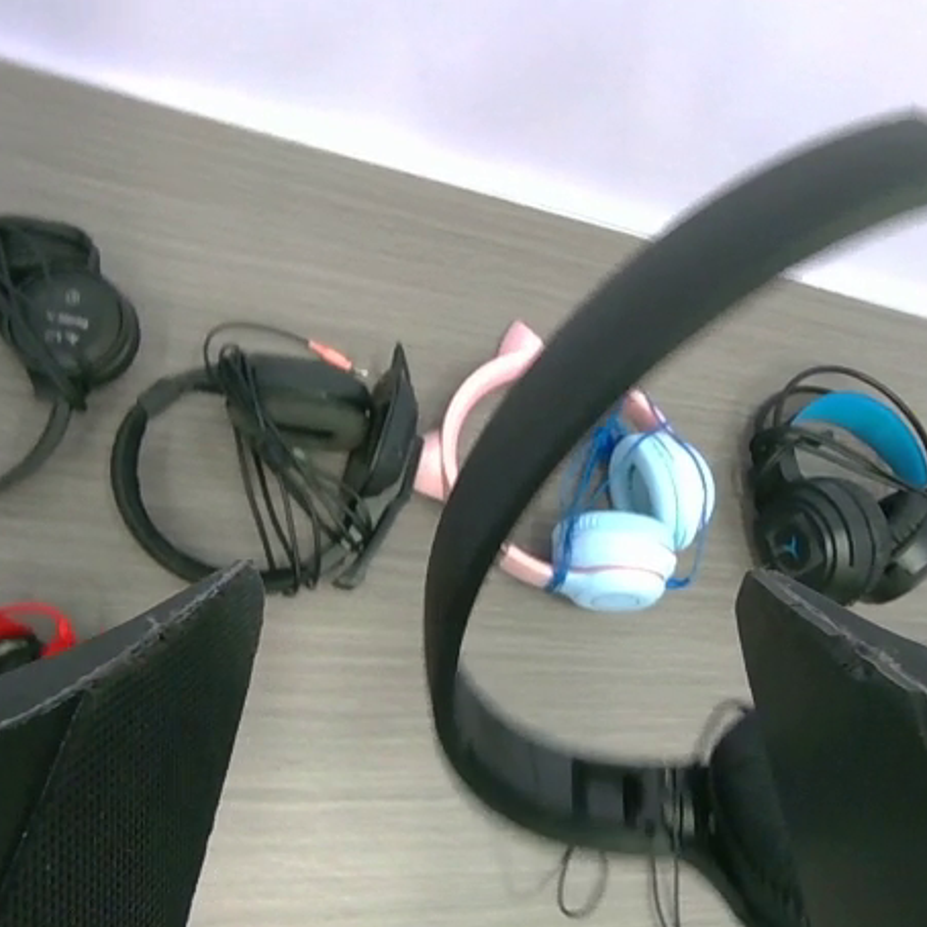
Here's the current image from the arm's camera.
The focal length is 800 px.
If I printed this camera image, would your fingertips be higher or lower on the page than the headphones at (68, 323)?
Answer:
The fingertips are lower in the camera image.
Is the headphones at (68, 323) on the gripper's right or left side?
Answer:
Left, that's it.
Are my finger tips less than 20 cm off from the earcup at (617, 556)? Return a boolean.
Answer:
False
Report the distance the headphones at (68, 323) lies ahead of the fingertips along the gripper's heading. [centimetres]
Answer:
28 cm more.
